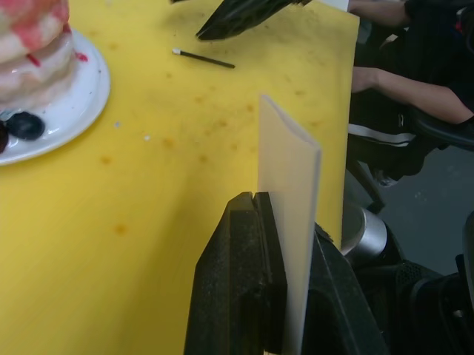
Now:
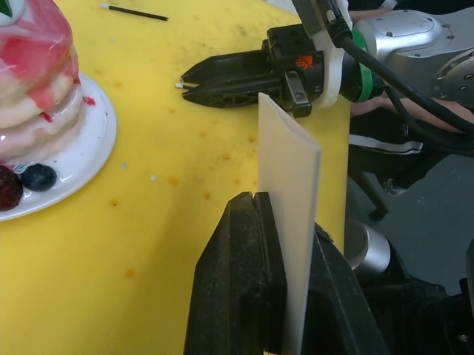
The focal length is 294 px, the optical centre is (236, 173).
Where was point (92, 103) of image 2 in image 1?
[85, 60]
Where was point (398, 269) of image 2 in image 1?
[395, 251]
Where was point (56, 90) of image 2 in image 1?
[44, 30]
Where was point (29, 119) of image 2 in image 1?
[15, 59]
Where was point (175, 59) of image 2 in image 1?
[172, 26]
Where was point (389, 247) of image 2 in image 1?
[386, 230]
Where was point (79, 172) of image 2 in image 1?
[69, 125]
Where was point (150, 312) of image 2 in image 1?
[142, 268]
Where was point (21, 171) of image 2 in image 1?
[7, 118]
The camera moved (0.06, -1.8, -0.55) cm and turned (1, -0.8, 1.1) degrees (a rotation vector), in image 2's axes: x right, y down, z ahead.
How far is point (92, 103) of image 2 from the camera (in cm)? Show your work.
Same point in image 1: (85, 60)
Lens distortion: small
With the camera's turn undone = (85, 60) rotated by (-1, 0.8, -1.1) degrees = (89, 69)
Shift in y = 69 - 103 = -34 px
Pixels from centre = 69 - 173 = -104 px
Depth = (focal length · move down - pixels from centre · move ahead) / shift = (294 · (-1.8) - (-104) · (-0.55)) / (-34) = (-529.2 - 57.2) / (-34) = -586.4 / (-34) = 17.2 cm
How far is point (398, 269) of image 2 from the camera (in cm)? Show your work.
Same point in image 1: (395, 251)
Lens distortion: small
With the camera's turn undone = (395, 251) rotated by (-1, 0.8, -1.1) degrees = (403, 254)
Shift in y = 254 - 269 = -15 px
Pixels from centre = 254 - 173 = 81 px
Depth = (focal length · move down - pixels from centre · move ahead) / shift = (294 · (-1.8) - 81 · (-0.55)) / (-15) = (-529.2 - (-44.55)) / (-15) = -484.65 / (-15) = 32.3 cm
